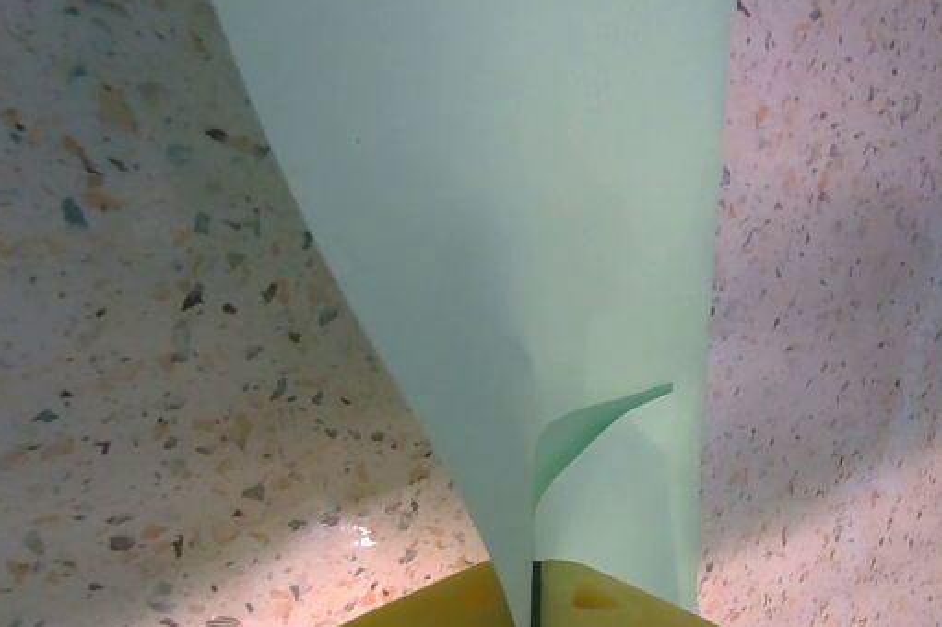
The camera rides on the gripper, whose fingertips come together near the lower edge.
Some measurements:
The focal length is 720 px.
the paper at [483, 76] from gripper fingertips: 70 millimeters
